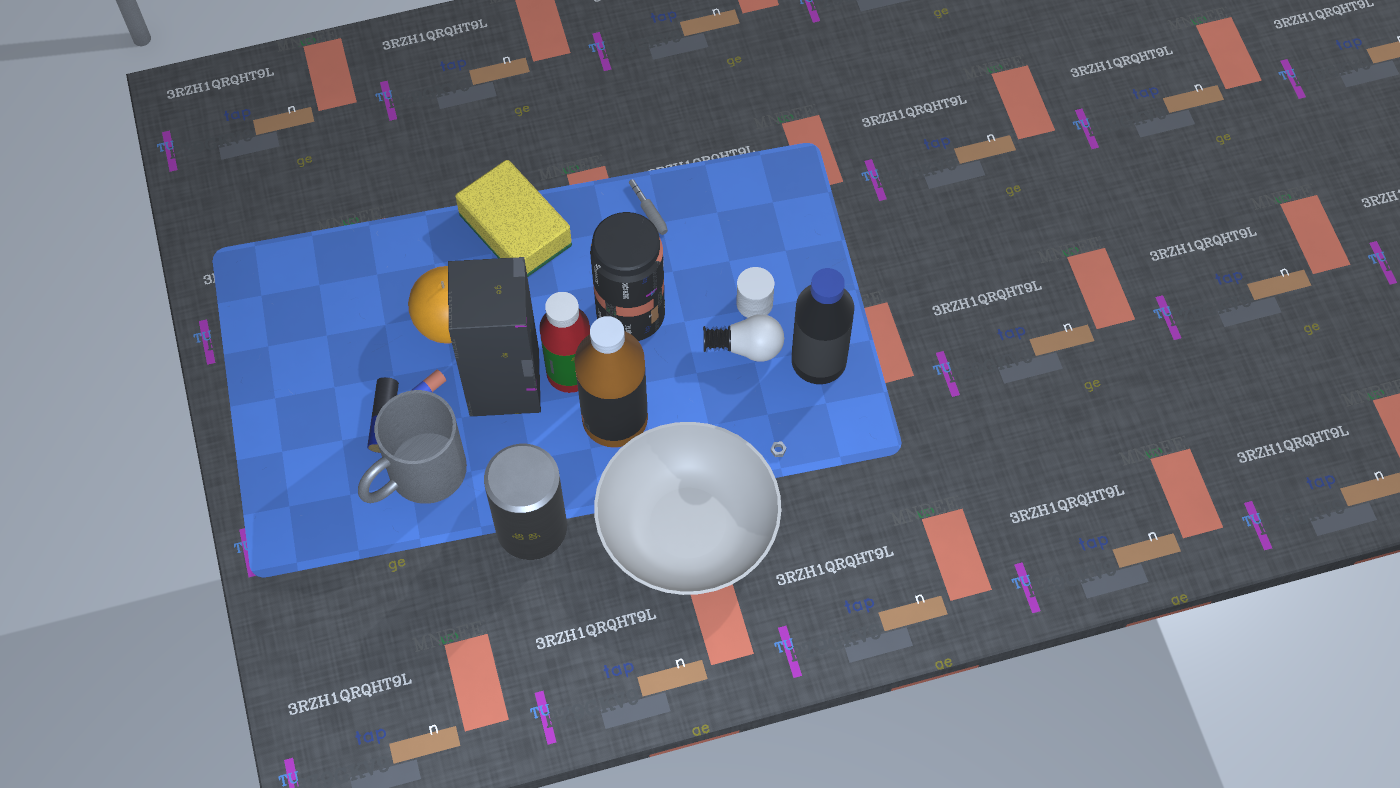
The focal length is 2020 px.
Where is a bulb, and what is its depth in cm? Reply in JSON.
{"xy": [748, 338], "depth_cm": 191.4}
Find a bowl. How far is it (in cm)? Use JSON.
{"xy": [687, 508], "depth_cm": 187.7}
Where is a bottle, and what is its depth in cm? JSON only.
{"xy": [562, 339], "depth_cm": 184.3}
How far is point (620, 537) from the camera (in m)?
1.85
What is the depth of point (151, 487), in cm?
281.9
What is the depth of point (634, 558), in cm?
184.2
